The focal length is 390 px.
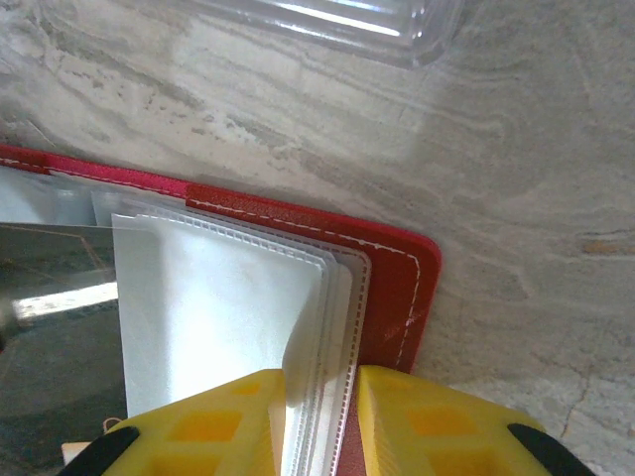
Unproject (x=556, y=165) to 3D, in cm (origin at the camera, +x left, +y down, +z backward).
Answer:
(-4.0, -1.2, -6.4)

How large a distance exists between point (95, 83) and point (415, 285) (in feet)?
0.280

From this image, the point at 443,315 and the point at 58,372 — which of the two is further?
the point at 58,372

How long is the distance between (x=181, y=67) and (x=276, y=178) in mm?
30

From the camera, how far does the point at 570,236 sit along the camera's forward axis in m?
0.068

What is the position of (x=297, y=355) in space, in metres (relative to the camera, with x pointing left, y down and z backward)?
(0.005, 0.027, -0.091)

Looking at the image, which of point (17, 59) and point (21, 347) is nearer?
point (17, 59)

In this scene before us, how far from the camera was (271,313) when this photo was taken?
0.090 metres

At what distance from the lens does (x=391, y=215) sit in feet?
0.254

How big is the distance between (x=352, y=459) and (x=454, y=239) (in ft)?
0.214

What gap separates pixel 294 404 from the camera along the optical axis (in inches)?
3.82

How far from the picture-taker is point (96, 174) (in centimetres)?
9.7

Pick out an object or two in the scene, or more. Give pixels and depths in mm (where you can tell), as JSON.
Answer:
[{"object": "clear plastic tray", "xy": [327, 20]}, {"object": "dark credit card", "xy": [50, 327], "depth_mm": 117}, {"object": "card holder", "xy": [397, 288], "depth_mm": 80}]

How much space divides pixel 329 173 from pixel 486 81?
32 mm

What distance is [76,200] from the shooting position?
101 millimetres

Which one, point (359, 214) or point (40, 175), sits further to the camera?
point (40, 175)

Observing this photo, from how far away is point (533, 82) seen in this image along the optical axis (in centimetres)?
6.1

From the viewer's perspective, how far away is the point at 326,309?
0.084 m
